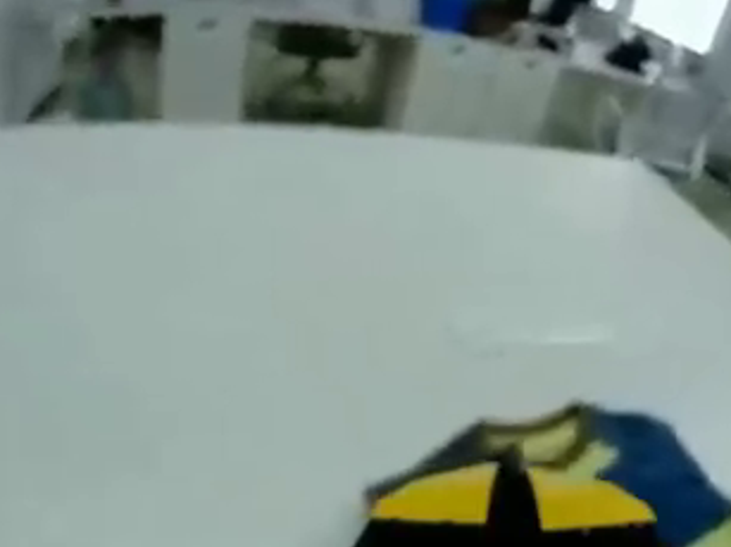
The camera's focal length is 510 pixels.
(1) is the shirt at (667, 498) closer than 30 inches to the camera
Solution: yes
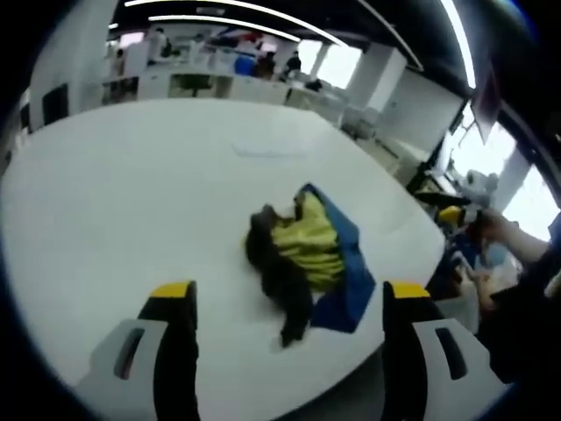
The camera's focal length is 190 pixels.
(2) is the garment at (307, 254) closer than 9 inches to the camera
Solution: no
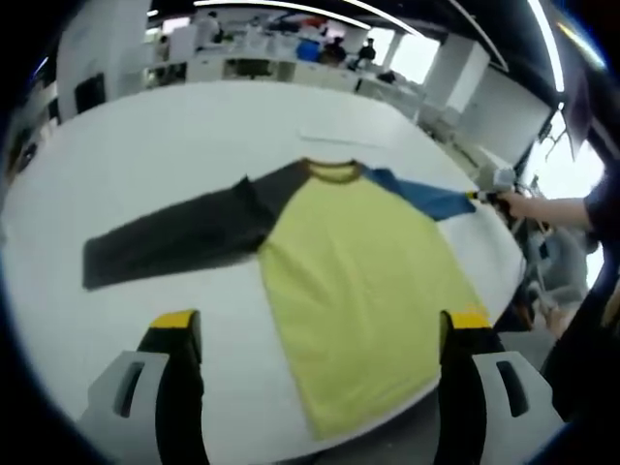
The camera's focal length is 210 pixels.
(3) is the white counter at (174, 145) closer than 20 inches to the camera
Solution: yes
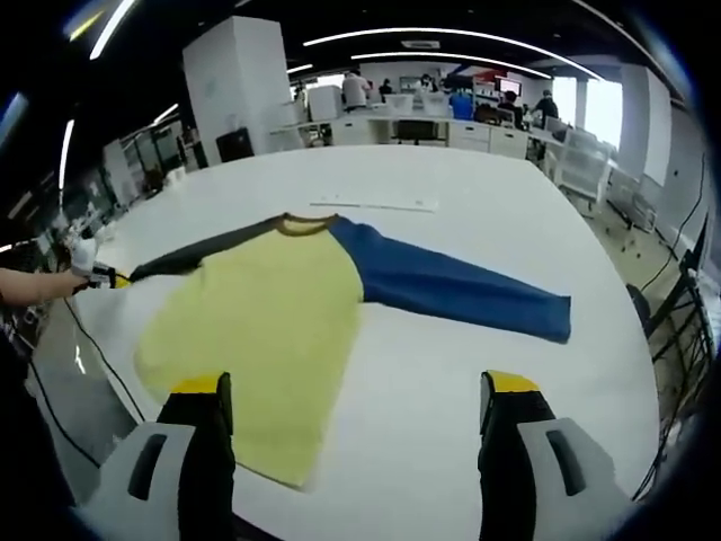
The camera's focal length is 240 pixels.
(4) is the white table at (473, 202) closer than 40 inches to the camera
Solution: yes
